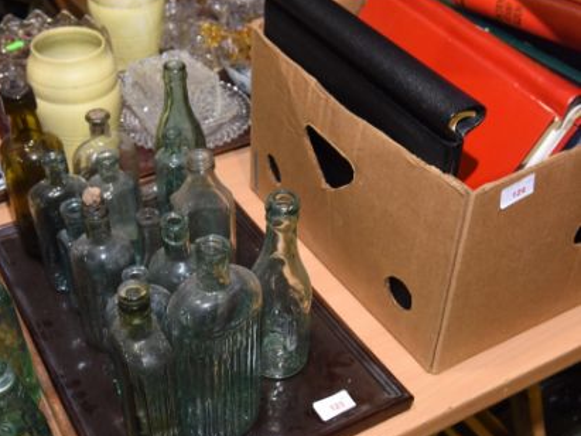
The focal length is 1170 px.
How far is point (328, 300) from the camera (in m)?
1.34
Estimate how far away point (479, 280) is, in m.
1.20
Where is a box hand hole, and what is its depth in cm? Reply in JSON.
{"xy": [330, 160], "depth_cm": 132.9}
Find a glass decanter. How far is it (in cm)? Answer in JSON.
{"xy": [215, 348], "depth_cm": 112.3}
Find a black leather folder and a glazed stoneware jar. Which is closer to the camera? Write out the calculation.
Black leather folder: pixel (375, 77), depth ≈ 120.8 cm
Glazed stoneware jar: pixel (72, 81), depth ≈ 143.4 cm
Compare the depths: 120.8 < 143.4
Answer: black leather folder
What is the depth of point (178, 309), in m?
1.10
